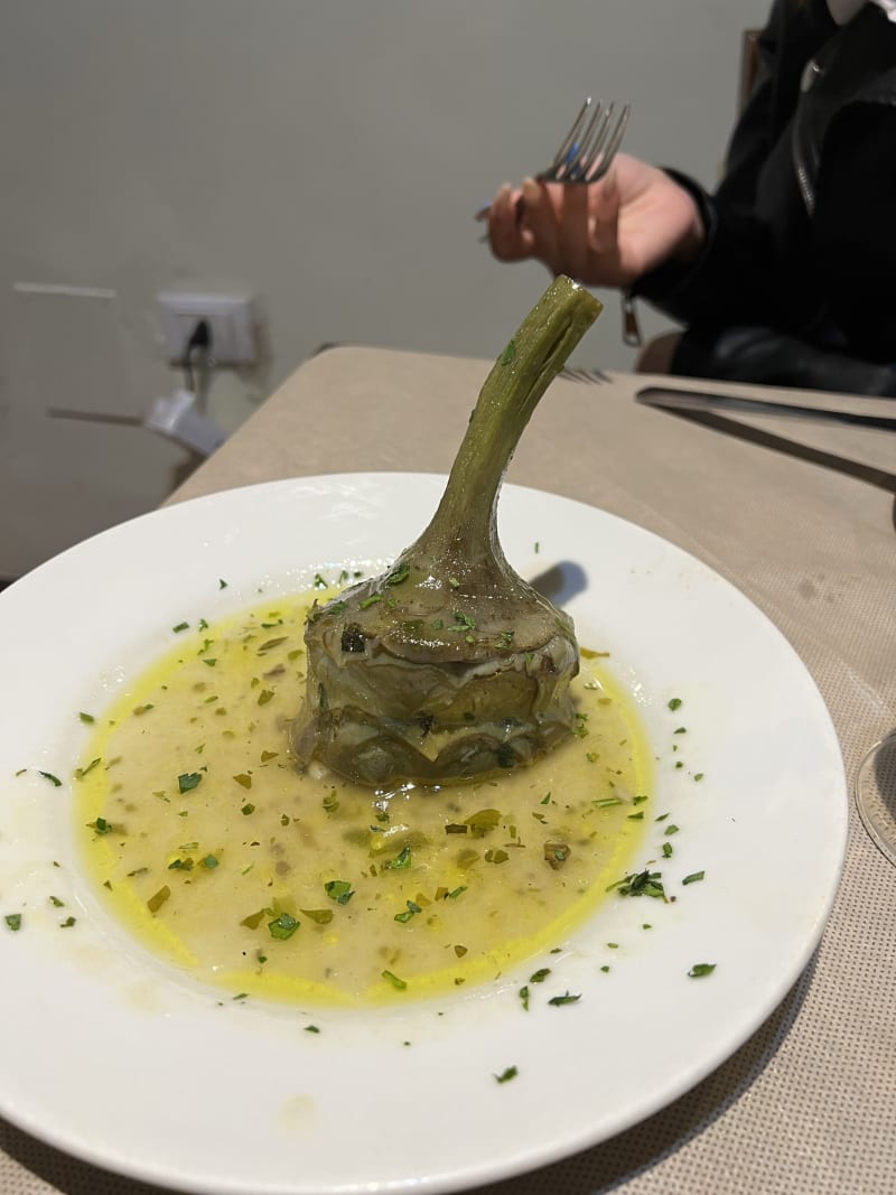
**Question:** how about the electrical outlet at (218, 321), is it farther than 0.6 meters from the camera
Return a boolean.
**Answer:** True

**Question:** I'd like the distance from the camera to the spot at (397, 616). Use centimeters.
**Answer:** Around 66 centimeters.

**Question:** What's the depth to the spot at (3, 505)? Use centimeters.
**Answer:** Roughly 150 centimeters.

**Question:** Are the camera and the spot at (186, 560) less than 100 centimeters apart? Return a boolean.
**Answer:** True

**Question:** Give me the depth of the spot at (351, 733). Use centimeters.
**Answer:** 67 centimeters.

